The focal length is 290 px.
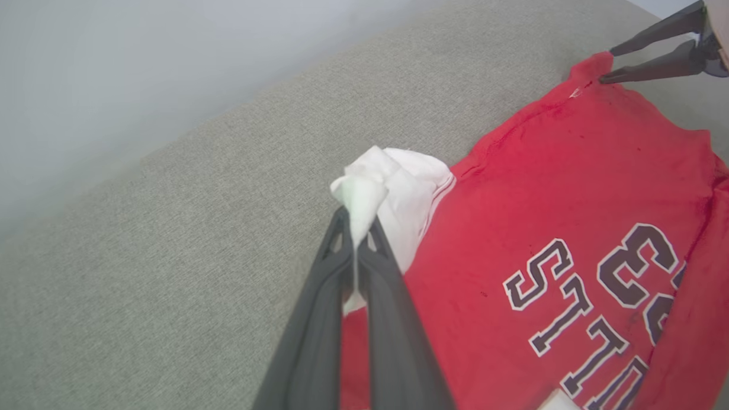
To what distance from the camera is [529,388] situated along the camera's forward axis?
0.625 feet

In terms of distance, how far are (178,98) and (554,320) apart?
0.516 meters

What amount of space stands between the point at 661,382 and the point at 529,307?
0.345 feet

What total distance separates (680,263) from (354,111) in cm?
32.0

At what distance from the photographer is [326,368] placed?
59 millimetres

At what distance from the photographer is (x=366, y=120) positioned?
11.41 inches

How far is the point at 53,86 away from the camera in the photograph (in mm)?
309

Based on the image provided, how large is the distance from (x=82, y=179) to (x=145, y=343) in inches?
13.73

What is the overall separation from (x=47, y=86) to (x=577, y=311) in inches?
22.32

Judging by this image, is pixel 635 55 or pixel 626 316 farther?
pixel 635 55

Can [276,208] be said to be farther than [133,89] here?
No

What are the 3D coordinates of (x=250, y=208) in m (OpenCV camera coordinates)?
(-0.096, 0.003, 0.247)

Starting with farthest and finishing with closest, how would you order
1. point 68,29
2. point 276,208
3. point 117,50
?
point 117,50, point 68,29, point 276,208

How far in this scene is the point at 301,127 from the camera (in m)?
0.289

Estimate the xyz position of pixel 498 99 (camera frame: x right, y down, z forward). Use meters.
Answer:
(0.142, -0.111, 0.300)

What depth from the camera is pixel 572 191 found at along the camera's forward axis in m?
0.250

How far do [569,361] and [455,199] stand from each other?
0.140 meters

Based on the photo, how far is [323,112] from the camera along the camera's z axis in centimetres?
29.9

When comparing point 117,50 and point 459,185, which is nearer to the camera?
point 459,185

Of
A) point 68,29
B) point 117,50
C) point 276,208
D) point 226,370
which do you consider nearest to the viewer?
point 226,370

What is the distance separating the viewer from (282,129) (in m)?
0.291

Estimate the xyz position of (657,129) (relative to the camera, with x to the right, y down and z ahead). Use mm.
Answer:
(309, -79, 288)

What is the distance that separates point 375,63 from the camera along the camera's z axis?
0.336m
